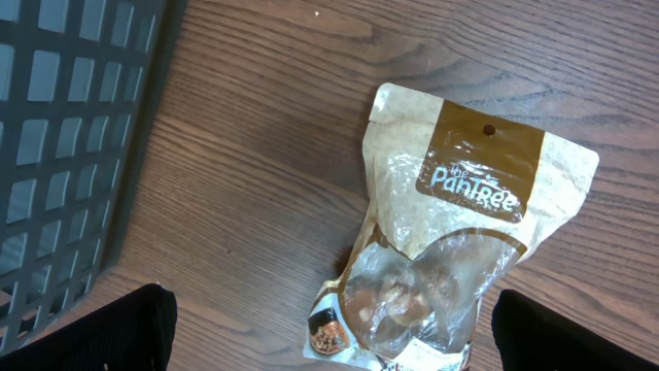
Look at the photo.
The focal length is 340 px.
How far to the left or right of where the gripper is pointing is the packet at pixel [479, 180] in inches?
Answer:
right: 3.7
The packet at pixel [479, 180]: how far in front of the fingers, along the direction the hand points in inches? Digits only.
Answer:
4.7
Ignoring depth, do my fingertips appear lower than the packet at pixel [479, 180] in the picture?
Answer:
yes
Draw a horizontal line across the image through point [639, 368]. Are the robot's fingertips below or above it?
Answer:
above
